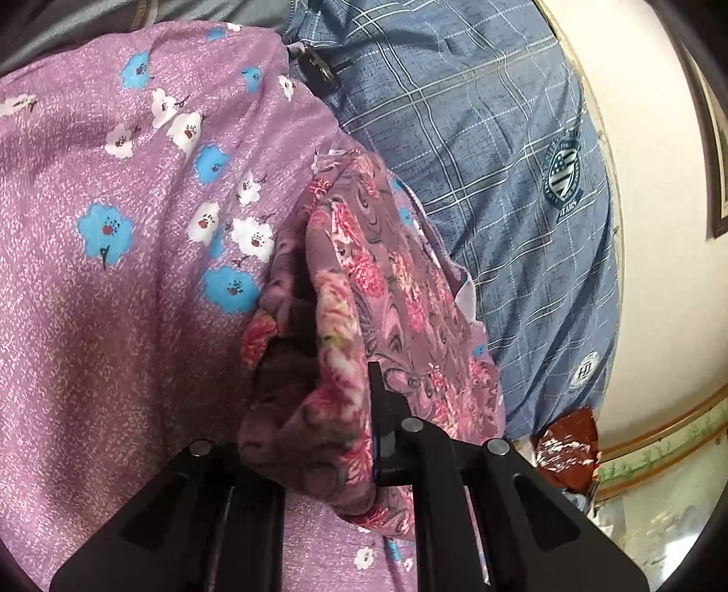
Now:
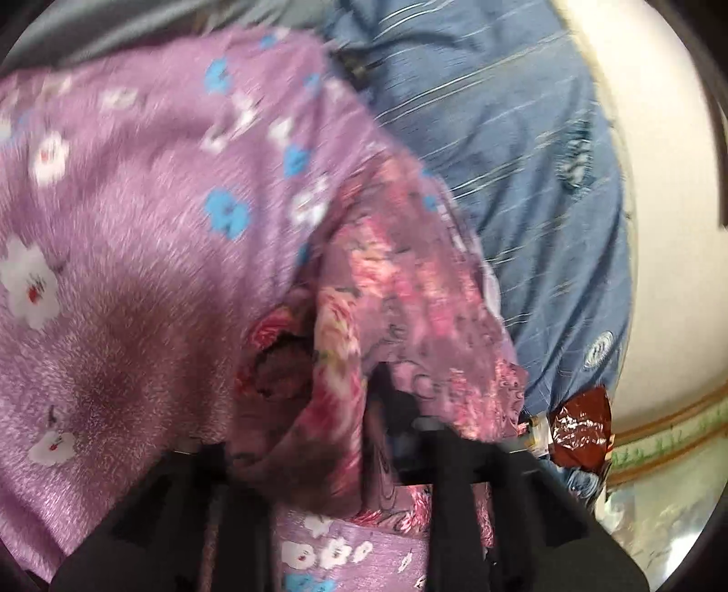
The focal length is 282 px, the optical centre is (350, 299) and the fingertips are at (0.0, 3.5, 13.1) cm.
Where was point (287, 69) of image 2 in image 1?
[229, 62]
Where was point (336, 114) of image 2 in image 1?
[287, 113]
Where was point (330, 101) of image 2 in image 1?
[280, 98]
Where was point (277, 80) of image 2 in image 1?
[215, 74]
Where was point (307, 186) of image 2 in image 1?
[227, 196]
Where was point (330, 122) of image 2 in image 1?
[275, 120]
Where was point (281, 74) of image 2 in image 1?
[221, 68]
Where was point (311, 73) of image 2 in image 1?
[257, 66]
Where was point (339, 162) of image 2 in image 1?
[284, 168]
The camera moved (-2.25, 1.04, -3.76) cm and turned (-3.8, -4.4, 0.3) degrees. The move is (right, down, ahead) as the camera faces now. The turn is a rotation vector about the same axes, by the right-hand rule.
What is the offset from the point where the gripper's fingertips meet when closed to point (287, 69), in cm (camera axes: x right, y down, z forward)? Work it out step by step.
Same point in image 1: (229, 62)
Lens distortion: too large to triangulate
Depth ≈ 14.8 cm
Right of the camera ≈ -4.5 cm
Down from the camera ≈ -16.5 cm
Offset = (right, down, depth) − fingertips = (-4.5, -16.5, 14.8) − (0.0, 3.5, 13.1) = (-4.5, -20.0, 1.7) cm
Between the fingers? no
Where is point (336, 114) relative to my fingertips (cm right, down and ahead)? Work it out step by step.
Same point in image 1: (287, 113)
Lens distortion: too large to triangulate
Depth ≈ 19.0 cm
Right of the camera ≈ -1.1 cm
Down from the camera ≈ -14.8 cm
Offset = (right, down, depth) − fingertips = (-1.1, -14.8, 19.0) − (0.0, 3.5, 13.1) = (-1.1, -18.3, 5.9) cm
Between the fingers? no
